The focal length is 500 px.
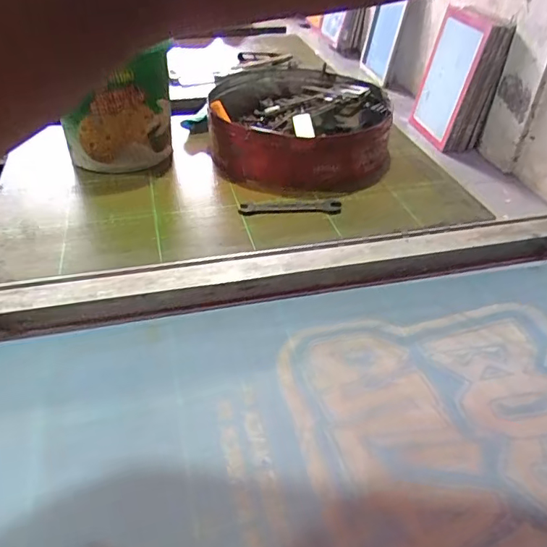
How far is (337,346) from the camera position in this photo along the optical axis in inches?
16.98

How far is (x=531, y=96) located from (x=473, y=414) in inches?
92.00

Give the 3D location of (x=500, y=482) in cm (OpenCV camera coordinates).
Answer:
(15.5, 14.2, 33.9)

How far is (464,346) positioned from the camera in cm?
43.3

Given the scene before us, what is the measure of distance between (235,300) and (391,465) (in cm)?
20.3

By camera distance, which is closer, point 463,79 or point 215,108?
point 215,108

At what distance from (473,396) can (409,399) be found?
0.05 m

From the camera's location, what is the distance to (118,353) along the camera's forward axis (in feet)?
1.39

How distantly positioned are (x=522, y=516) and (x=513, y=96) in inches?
98.19

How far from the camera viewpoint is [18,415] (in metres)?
0.37

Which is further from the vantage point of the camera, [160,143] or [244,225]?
[160,143]

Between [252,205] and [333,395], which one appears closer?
[333,395]

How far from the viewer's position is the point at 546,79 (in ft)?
7.10

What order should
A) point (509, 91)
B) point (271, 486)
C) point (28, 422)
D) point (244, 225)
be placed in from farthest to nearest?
point (509, 91), point (244, 225), point (28, 422), point (271, 486)

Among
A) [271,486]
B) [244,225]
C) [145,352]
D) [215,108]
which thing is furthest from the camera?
[215,108]

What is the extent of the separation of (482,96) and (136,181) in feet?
7.74

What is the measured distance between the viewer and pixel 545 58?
2126 millimetres

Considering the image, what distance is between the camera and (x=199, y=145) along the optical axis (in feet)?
2.49

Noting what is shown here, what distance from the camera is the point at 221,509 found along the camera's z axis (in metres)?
0.32

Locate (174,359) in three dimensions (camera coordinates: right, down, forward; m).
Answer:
(-0.084, 0.072, 0.417)

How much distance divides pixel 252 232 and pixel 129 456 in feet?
0.97

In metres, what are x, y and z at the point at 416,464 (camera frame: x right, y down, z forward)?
(0.100, 0.134, 0.349)

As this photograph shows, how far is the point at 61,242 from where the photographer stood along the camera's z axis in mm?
555
